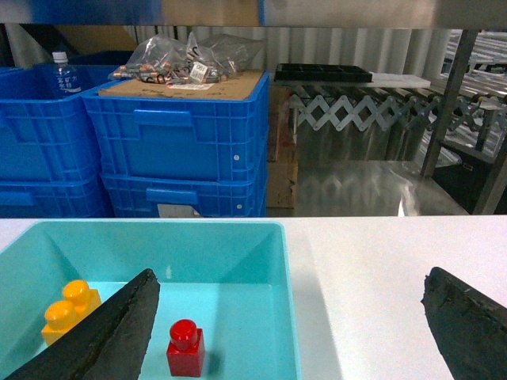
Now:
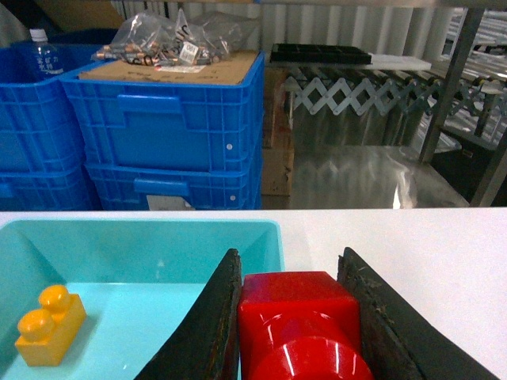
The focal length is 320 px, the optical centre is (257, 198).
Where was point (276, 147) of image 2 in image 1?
[280, 161]
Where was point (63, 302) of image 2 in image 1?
[84, 296]
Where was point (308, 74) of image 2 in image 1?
[311, 92]
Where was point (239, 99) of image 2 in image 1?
[246, 113]
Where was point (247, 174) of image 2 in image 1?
[253, 184]
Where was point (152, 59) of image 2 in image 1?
[164, 78]
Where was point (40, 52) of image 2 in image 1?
[60, 72]
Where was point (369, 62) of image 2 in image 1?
[370, 81]
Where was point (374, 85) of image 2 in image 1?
[375, 102]
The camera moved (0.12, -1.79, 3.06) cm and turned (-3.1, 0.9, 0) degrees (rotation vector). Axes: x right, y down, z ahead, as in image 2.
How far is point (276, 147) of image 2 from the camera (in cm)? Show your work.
Match in image 1: (280, 161)
Lens distortion: small
Corrected for the turn = (280, 161) rotated by (3.1, -0.9, 0) degrees = (275, 143)
Shift in y = 143 - 147 = -4 px, too small to triangulate
Depth by eye ≈ 102.0 cm
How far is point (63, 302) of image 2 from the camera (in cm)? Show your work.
Match in image 1: (84, 296)
Lens distortion: small
Corrected for the turn = (84, 296) rotated by (3.1, -0.9, 0) degrees = (80, 278)
Shift in y = 278 - 302 = -24 px
Pixels from centre = 278 - 198 = 80 px
Depth = (focal length × move down - pixels from centre × move ahead) / shift = (320 × (-1.79) - 80 × 3.06) / (-24) = (-572.8 - 244.8) / (-24) = -817.6 / (-24) = 34.1 cm
